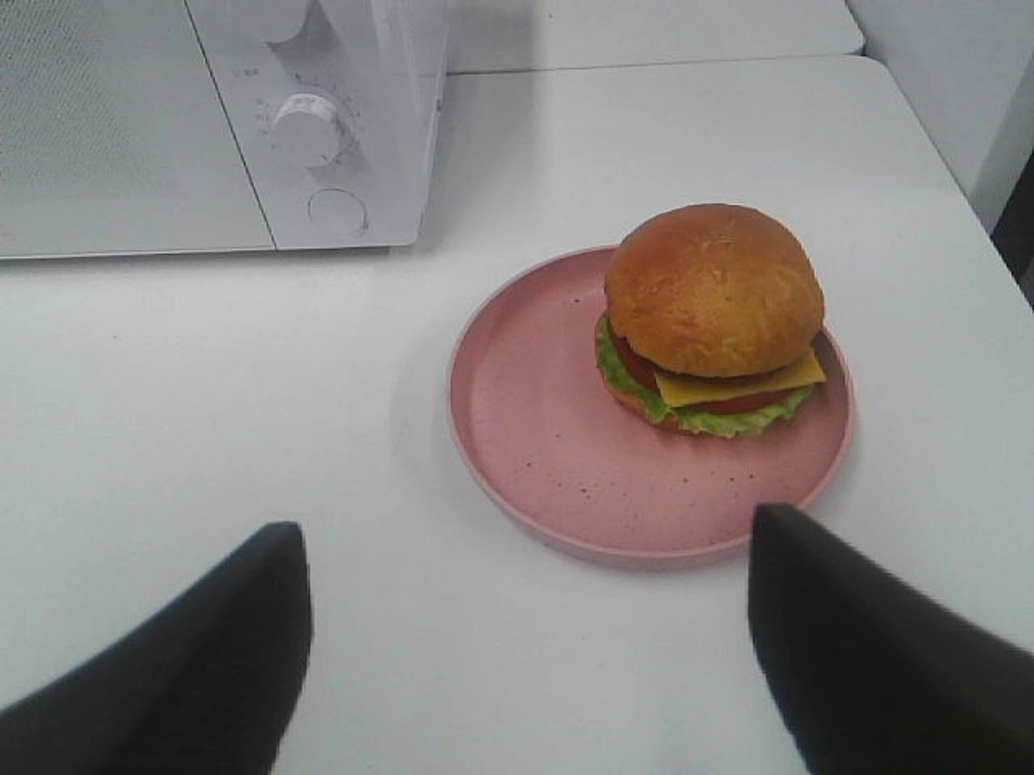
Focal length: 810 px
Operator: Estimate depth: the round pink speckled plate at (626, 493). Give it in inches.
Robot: Estimated at 16.2 inches.
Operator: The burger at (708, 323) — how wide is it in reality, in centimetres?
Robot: About 11.9 centimetres across.
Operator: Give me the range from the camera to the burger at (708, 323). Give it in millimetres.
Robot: Depth: 374 millimetres.
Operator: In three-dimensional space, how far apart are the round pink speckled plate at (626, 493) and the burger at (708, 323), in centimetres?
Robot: About 9.9 centimetres, straight-line.
